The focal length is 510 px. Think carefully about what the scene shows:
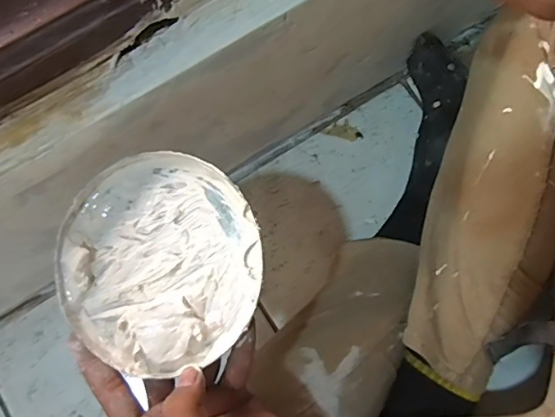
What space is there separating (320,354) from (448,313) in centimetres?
13.4

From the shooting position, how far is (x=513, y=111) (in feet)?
1.391

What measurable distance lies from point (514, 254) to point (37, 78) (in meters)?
0.407

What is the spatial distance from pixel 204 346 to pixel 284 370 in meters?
0.125

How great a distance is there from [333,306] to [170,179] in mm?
227

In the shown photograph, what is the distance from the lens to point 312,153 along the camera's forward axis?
2.103 feet

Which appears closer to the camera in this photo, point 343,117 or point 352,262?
point 352,262

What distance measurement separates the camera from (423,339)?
483mm

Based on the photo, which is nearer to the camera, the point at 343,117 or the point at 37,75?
the point at 37,75

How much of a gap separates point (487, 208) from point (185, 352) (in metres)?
0.290

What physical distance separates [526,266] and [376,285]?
139mm

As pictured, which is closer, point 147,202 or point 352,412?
point 147,202

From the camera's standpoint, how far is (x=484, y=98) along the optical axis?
0.448 meters

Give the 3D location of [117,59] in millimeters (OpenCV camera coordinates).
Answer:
(-111, -103, 350)

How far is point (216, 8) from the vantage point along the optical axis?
0.356 metres

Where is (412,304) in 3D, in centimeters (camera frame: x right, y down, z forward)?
(13.3, 9.4, 49.5)

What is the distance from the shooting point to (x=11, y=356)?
0.607m

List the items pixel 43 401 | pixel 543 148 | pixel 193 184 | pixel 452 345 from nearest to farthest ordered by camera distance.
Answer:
pixel 193 184, pixel 543 148, pixel 452 345, pixel 43 401

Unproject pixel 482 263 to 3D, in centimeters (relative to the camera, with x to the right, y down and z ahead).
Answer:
(19.2, 5.1, 47.2)

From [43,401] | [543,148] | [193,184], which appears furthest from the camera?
[43,401]

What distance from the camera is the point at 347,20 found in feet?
1.498

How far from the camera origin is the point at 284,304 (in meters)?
0.604

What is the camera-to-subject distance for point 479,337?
48.6 centimetres
